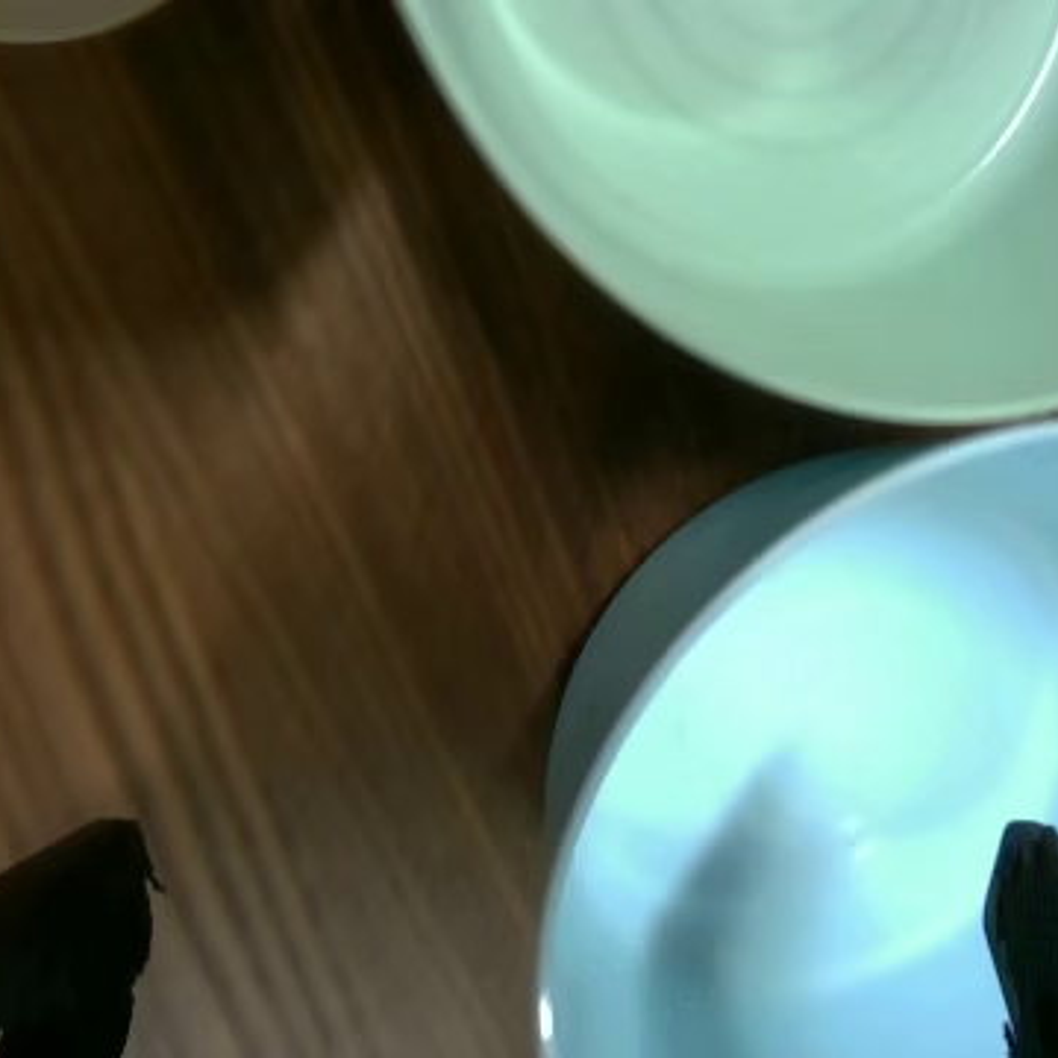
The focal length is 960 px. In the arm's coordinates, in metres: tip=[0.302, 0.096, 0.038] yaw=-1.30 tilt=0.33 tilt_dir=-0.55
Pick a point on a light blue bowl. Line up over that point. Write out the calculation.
Light blue bowl: pixel (1033, 621)
Going straight down, the gripper lands at: (488, 679)
Offset right in the picture: about 0.089 m
Offset up in the picture: about 0.004 m
Picture right, in the arm's axes = (cos(yaw), sin(yaw)) = (cos(-1.30), sin(-1.30)) = (0.267, -0.964)
Picture up, in the arm's axes = (-sin(yaw), cos(yaw)) = (0.964, 0.267)
Move = offset right * picture right + offset up * picture up = 0.089 * (0.267, -0.964) + 0.004 * (0.964, 0.267) = (0.028, -0.085) m
Goal = tip + move = (0.302, 0.096) + (0.028, -0.085) = (0.330, 0.011) m
Length of the move = sqrt(0.028^2 + (-0.085)^2) = 0.089 m
Lined up before moving (within 0.02 m)? 0.089 >= 0.02, so no
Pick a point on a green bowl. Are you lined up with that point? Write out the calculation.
Green bowl: pixel (941, 204)
Going straight down, the gripper lands at: (488, 679)
Offset right in the picture: about 0.066 m
Offset up in the picture: about 0.070 m
Picture right, in the arm's axes = (cos(yaw), sin(yaw)) = (cos(-1.30), sin(-1.30)) = (0.267, -0.964)
Picture up, in the arm's axes = (-sin(yaw), cos(yaw)) = (0.964, 0.267)
Move = offset right * picture right + offset up * picture up = 0.066 * (0.267, -0.964) + 0.070 * (0.964, 0.267) = (0.085, -0.045) m
Goal = tip + move = (0.302, 0.096) + (0.085, -0.045) = (0.387, 0.051) m
Length of the move = sqrt(0.085^2 + (-0.045)^2) = 0.096 m
Lined up (within 0.02 m)? 0.096 >= 0.02, so no
